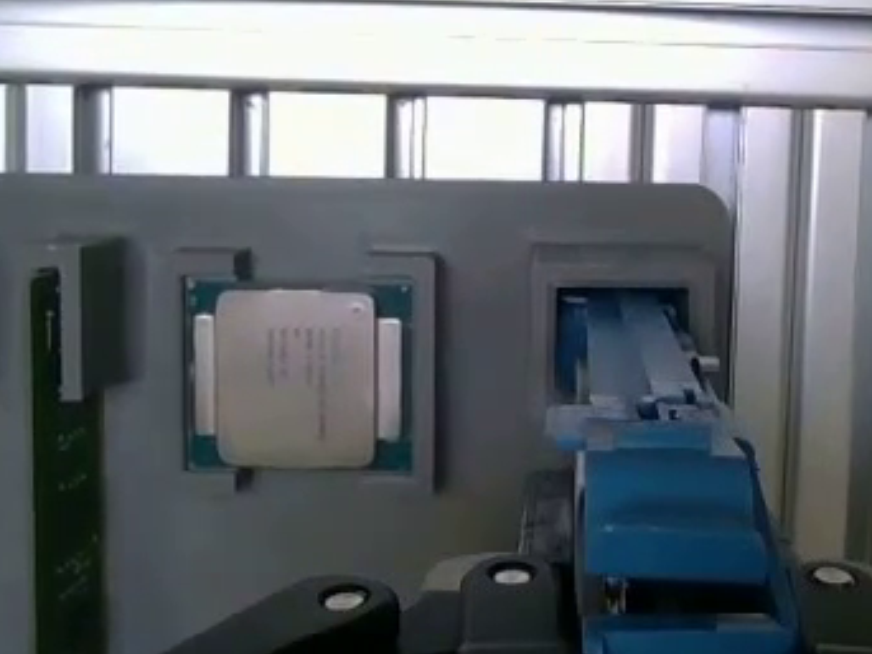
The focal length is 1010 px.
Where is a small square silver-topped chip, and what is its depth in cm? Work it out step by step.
Location: (293, 352)
Endpoints: (294, 291), (294, 466)
Size in pixels = 466 - 291 = 175 px
Real size ≈ 4.1 cm
Distance = focal length × real size / size in pixels = 1010 × 4.1 / 175 = 23.7 cm
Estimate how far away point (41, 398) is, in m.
0.228
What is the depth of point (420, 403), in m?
0.234
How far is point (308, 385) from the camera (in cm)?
23.4
